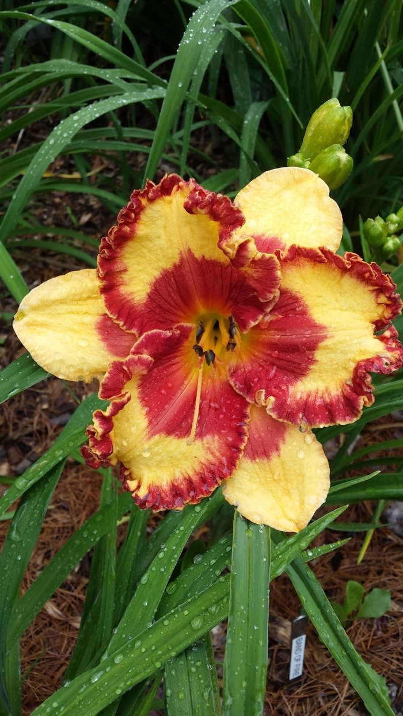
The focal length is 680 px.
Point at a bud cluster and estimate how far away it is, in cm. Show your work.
Location: (326, 144)
Endpoints: (329, 188), (333, 97)
Size in pixels = sqrt((333 - 329)**2 + (188 - 97)**2) = 91 px
True size ~ 3.9 cm
Distance = focal length * true size / size in pixels = 680 * 3.9 / 91 = 29.1 cm
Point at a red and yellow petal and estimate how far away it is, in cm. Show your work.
Location: (168, 423)
Endpoints: (156, 330), (179, 508)
Size in pixels = sqrt((179 - 156)**2 + (508 - 330)**2) = 179 px
True size ~ 7.2 cm
Distance = focal length * true size / size in pixels = 680 * 7.2 / 179 = 27.4 cm
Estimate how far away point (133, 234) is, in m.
0.259
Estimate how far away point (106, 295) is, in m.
0.269
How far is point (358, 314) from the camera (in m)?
0.264
